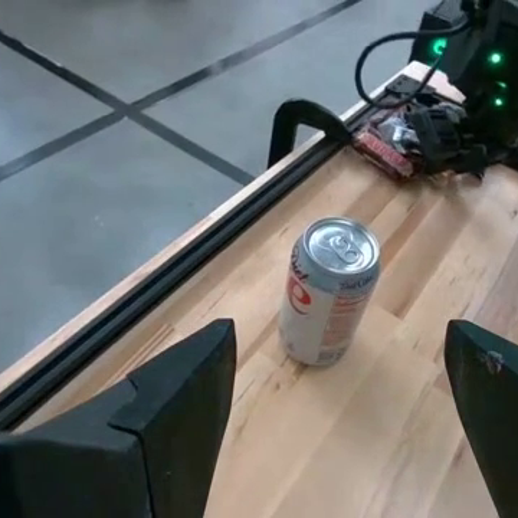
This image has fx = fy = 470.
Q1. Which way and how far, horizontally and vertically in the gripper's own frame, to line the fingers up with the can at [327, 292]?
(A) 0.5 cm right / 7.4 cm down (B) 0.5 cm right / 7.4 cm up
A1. (A) 0.5 cm right / 7.4 cm down

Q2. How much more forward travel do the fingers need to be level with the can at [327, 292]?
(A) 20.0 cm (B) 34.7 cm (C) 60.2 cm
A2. (A) 20.0 cm

